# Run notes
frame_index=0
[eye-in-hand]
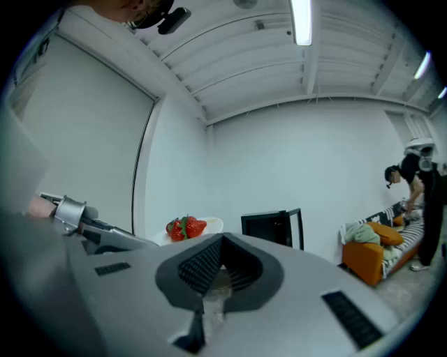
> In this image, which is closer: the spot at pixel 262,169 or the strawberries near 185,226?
strawberries near 185,226
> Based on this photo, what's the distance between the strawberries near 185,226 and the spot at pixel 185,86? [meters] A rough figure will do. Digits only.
2.0
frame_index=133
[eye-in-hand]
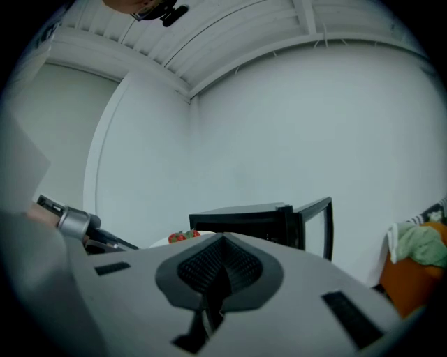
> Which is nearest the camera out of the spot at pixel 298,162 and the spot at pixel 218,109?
spot at pixel 298,162
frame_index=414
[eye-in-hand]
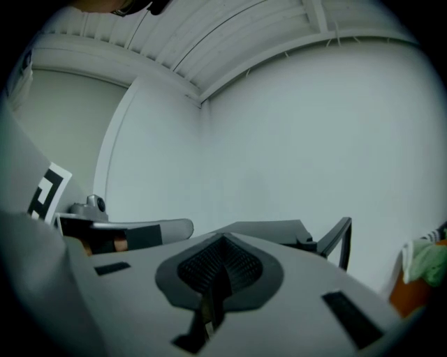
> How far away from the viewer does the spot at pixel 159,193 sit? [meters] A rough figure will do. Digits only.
0.8
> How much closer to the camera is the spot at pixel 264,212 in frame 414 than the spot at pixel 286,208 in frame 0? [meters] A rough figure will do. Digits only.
0.5
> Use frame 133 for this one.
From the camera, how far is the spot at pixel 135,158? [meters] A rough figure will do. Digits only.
0.7
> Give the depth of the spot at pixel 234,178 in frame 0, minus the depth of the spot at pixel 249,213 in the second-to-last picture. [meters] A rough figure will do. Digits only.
1.3
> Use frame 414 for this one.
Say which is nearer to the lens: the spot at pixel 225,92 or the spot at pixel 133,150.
spot at pixel 133,150
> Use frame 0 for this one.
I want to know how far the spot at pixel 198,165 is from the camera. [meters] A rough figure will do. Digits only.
1.5
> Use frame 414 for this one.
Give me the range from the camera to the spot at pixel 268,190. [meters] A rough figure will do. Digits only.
0.8
